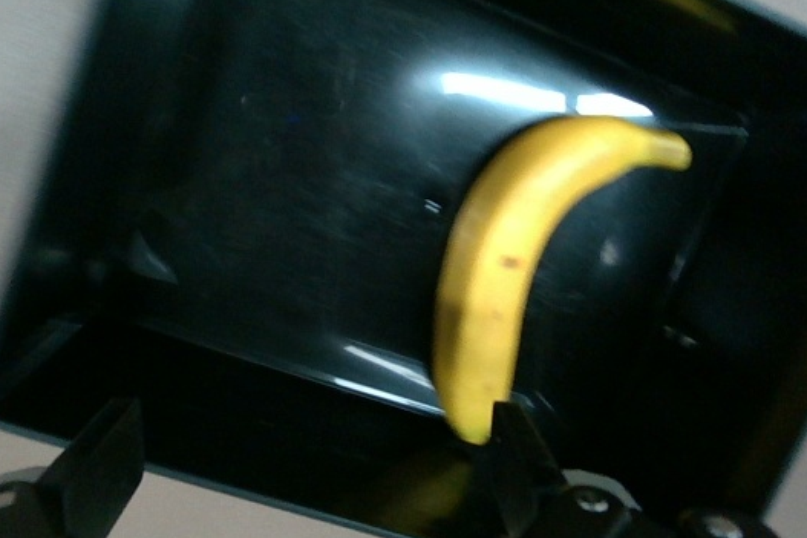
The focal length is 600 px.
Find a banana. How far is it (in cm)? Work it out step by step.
Location: (552, 164)
Opposite edges: (432, 378), (621, 119)
Span in the image = sqrt((621 - 432)^2 + (378 - 119)^2) = 321 px
Physical span: about 16.2 cm
Depth = focal length * physical span / span in the image = 600 * 16.2 / 321 = 30.3 cm
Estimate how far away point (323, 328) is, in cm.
32.2
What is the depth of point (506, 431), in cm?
13.4
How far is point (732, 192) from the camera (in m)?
0.323
